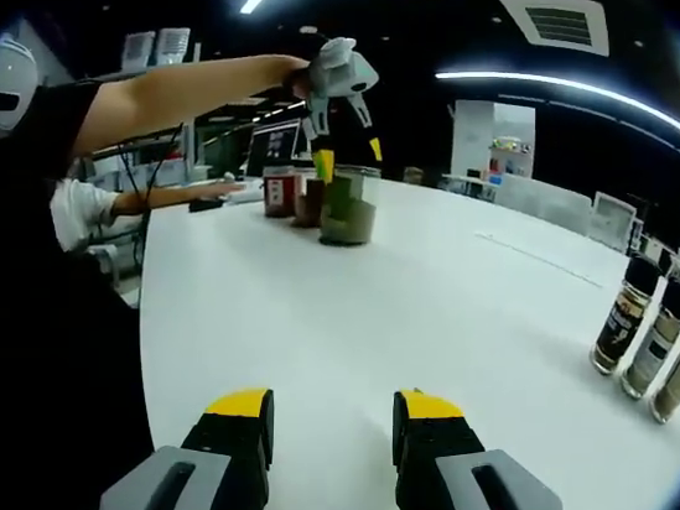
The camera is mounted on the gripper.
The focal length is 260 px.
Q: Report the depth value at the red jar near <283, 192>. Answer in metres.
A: 0.510 metres
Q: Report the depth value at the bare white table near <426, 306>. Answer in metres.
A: 0.243 metres
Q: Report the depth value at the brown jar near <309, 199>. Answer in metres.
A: 0.452 metres
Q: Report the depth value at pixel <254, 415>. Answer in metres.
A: 0.081 metres
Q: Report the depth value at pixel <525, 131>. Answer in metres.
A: 2.751 metres
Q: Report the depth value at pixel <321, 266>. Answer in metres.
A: 0.318 metres
